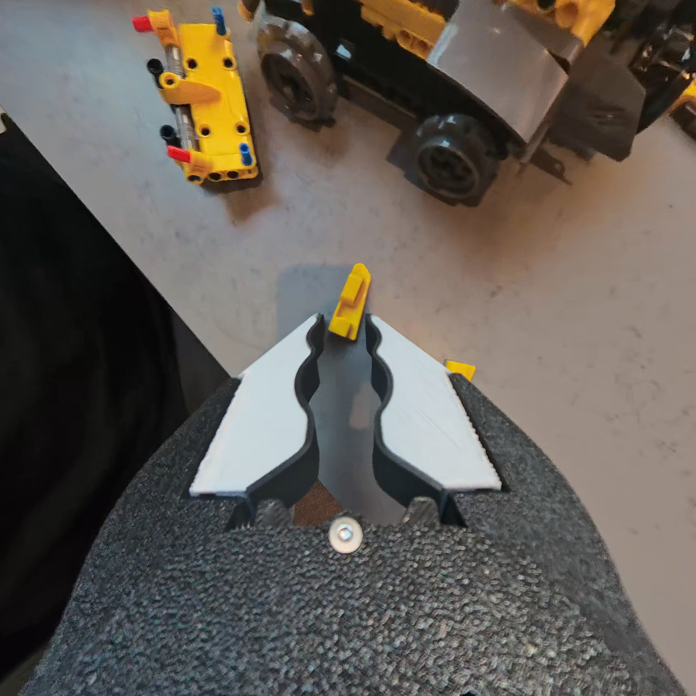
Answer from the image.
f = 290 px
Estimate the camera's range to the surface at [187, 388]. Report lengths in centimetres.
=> 25.3 centimetres
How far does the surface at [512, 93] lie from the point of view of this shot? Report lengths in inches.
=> 3.6 inches
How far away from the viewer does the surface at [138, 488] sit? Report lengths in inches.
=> 2.5 inches
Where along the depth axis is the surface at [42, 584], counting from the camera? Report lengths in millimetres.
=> 194 millimetres
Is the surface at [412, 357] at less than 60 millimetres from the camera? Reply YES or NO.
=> NO
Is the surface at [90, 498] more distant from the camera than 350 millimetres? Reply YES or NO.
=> NO
